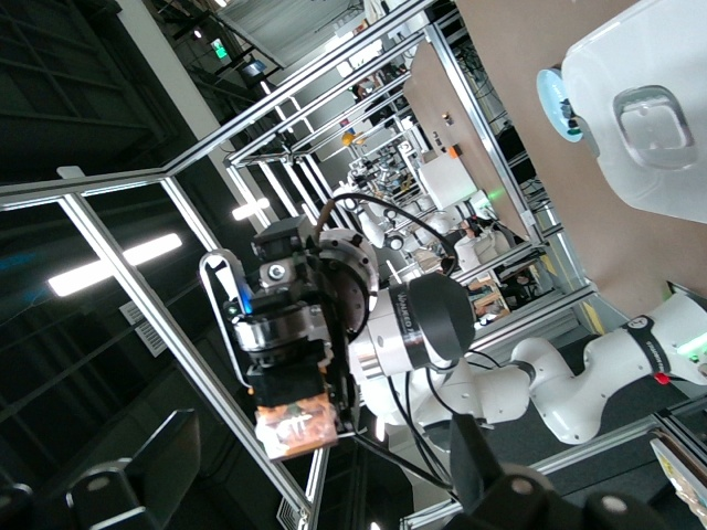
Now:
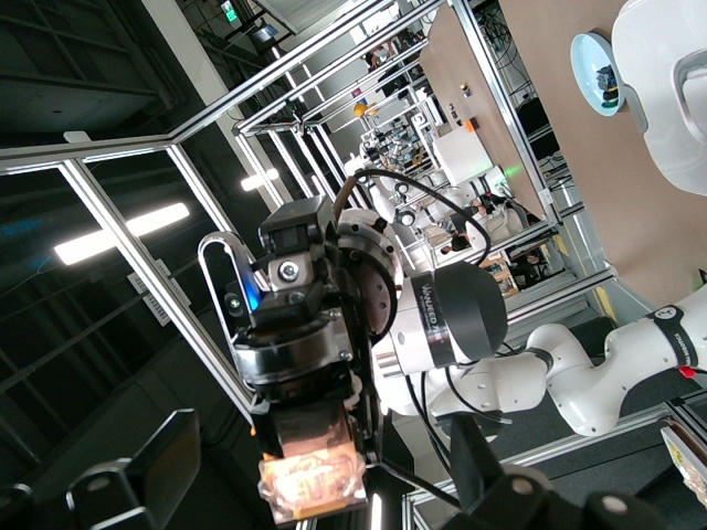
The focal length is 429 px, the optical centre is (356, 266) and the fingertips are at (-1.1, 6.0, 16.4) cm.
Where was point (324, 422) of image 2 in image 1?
[303, 380]
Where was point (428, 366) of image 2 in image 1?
[406, 367]
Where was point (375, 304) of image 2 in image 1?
[351, 305]
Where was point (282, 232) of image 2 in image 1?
[270, 243]
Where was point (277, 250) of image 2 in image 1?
[267, 257]
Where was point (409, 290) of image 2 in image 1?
[386, 298]
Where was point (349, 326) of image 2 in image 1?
[328, 320]
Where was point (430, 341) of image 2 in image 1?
[406, 344]
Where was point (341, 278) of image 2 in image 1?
[319, 280]
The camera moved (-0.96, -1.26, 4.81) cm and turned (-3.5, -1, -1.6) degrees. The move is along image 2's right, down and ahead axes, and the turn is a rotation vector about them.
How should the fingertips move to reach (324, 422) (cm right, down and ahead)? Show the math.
In image 1: (303, 380)
Lens distortion: small
With the camera's turn undone = (303, 380) rotated by (3.5, 1, 1.6) degrees = (309, 351)
Shift in y = 351 - 422 = -71 px
Pixels from centre = 351 - 266 = 85 px
Depth = (focal length * move down - pixels from centre * move ahead) / shift = (429 * (-1.26) - 85 * 4.81) / (-71) = (-540.54 - 408.85) / (-71) = -949.39 / (-71) = 13.4 cm
Right of the camera = (x - centre x) * depth / focal length = (324 - 356) * 13.4 / 429 = -1.0 cm
Down from the camera = (y - centre y) * depth / focal length = (422 - 266) * 13.4 / 429 = 4.9 cm
Offset = (right, down, depth) - fingertips = (-1.0, 4.9, 13.4) - (-1.1, 6.0, 16.4) = (0.1, -1.1, -3.0) cm
Would the fingertips close on that exact spot? maybe
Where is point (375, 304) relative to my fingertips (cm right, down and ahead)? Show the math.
In image 1: (351, 305)
Lens distortion: small
With the camera's turn undone = (351, 305) rotated by (3.5, 1, 1.6) degrees = (358, 279)
Shift in y = 279 - 304 = -25 px
Pixels from centre = 279 - 266 = 13 px
Depth = (focal length * move down - pixels from centre * move ahead) / shift = (429 * (-1.26) - 13 * 4.81) / (-25) = (-540.54 - 62.53) / (-25) = -603.07 / (-25) = 24.1 cm
Right of the camera = (x - centre x) * depth / focal length = (375 - 356) * 24.1 / 429 = 1.1 cm
Down from the camera = (y - centre y) * depth / focal length = (304 - 266) * 24.1 / 429 = 2.1 cm
Offset = (right, down, depth) - fingertips = (1.1, 2.1, 24.1) - (-1.1, 6.0, 16.4) = (2.2, -3.9, 7.7) cm
Would the fingertips close on that exact spot? no
